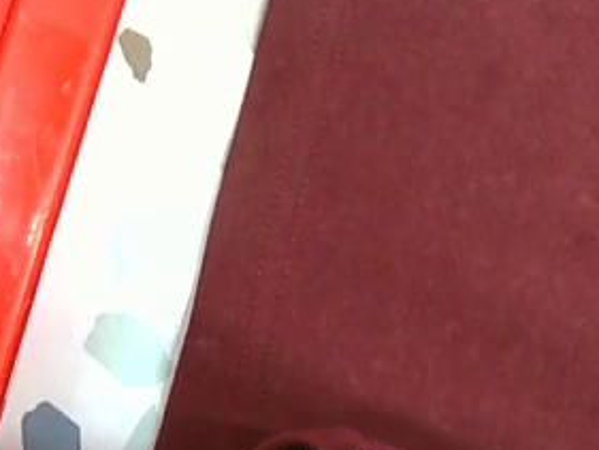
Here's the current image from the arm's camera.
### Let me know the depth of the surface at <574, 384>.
roughly 8.6 in

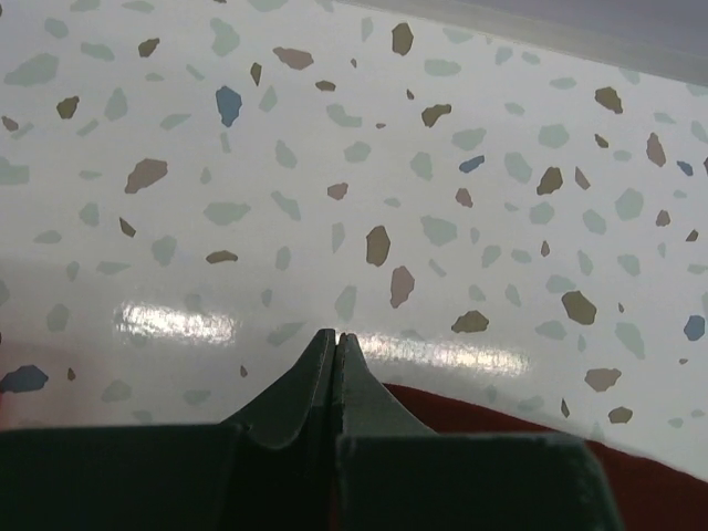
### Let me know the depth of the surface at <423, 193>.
roughly 8.8 in

